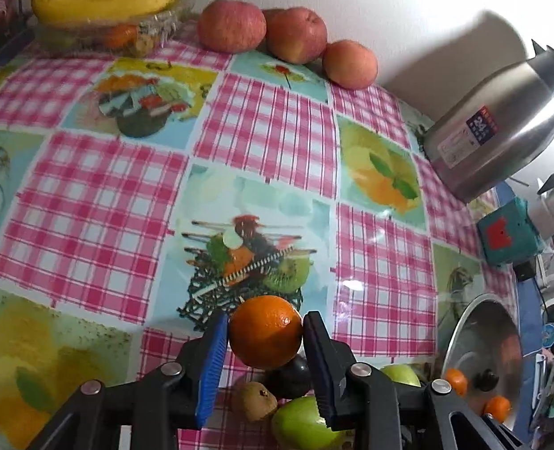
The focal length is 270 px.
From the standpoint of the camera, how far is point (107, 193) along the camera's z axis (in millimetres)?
156

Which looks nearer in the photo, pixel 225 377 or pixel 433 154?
pixel 225 377

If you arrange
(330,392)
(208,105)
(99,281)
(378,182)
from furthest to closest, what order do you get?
(378,182) > (208,105) > (99,281) > (330,392)

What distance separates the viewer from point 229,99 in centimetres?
22.7

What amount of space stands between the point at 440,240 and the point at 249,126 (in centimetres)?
22.8

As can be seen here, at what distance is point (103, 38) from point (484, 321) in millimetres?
514

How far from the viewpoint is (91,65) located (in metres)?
0.19

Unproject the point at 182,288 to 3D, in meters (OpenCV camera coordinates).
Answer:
(-0.056, 0.038, 0.153)

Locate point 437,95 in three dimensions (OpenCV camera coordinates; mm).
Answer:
(264, -217, 356)

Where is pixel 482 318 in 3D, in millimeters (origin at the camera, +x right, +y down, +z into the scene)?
(235, 99, 230)

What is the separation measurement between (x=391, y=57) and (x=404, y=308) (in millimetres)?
340

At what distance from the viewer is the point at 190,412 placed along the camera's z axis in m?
0.06

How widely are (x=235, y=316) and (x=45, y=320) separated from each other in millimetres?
119

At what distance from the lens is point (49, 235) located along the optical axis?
130mm

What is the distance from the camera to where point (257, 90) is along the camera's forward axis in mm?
247

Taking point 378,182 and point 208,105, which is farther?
point 378,182

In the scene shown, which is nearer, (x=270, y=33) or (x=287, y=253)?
(x=287, y=253)

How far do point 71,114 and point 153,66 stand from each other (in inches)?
3.82

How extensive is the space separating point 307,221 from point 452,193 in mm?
249

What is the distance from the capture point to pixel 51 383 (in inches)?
3.79

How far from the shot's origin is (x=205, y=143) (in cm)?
19.8

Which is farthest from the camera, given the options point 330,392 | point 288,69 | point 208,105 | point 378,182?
point 288,69

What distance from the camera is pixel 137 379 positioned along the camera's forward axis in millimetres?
121
